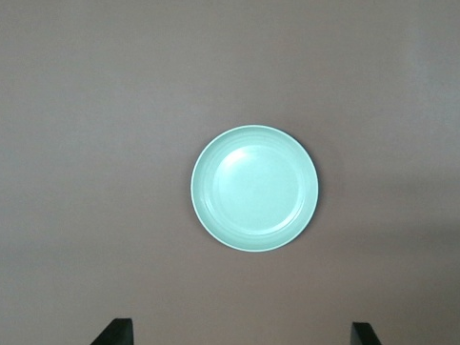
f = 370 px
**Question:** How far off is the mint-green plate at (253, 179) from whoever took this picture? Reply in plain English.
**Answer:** Looking through the camera, the mint-green plate at (253, 179) is about 59.8 cm away.

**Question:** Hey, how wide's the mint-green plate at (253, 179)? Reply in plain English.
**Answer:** The real-world width of the mint-green plate at (253, 179) is close to 19.9 cm.

